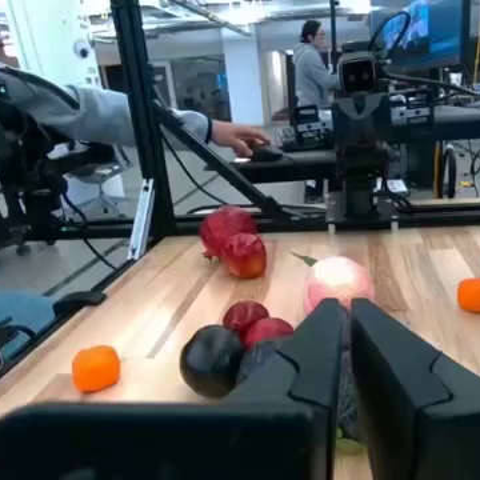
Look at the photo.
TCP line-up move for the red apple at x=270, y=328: left by 0.042 metres, down by 0.149 metres
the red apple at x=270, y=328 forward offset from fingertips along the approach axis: 0.234 metres
